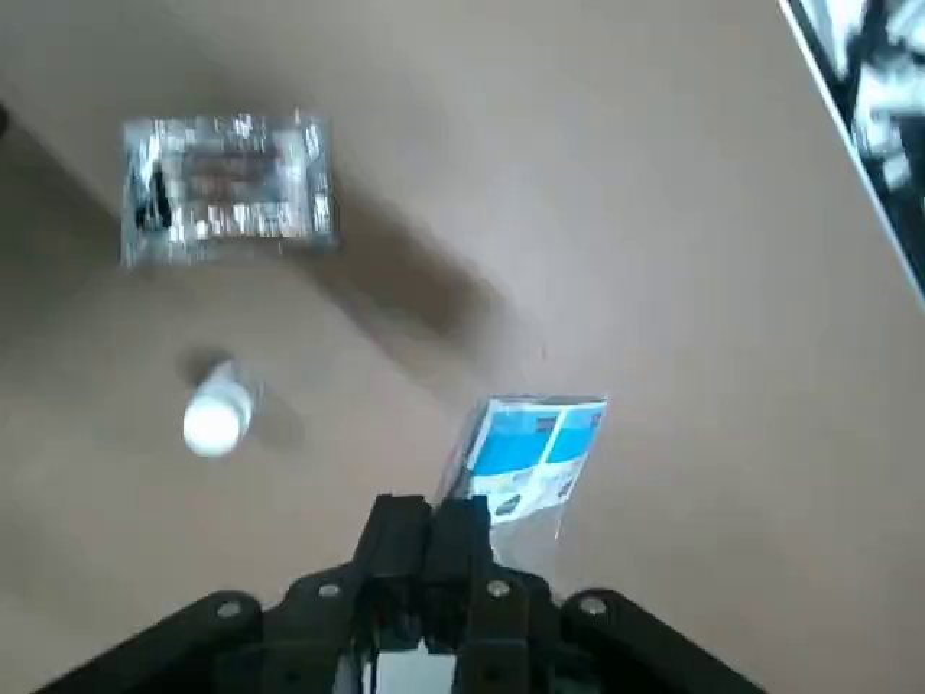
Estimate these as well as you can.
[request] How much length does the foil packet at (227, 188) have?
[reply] Somewhere around 0.111 meters.
